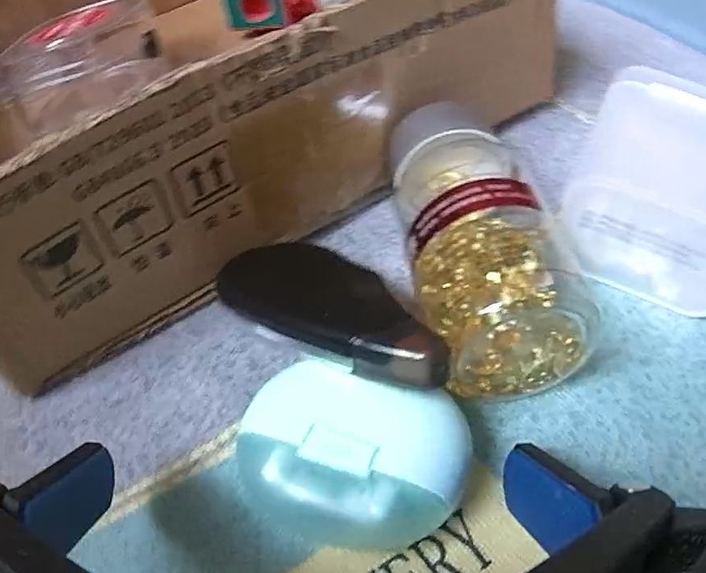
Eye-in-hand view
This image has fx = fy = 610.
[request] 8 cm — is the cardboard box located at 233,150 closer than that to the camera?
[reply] no
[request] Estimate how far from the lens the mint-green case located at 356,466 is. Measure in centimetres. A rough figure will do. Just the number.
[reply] 13
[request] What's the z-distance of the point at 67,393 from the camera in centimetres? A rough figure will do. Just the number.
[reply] 18
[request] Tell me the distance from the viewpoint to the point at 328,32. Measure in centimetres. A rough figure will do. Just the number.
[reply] 17
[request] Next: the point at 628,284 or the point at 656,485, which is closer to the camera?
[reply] point at 656,485
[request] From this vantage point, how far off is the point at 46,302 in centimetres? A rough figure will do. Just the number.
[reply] 16
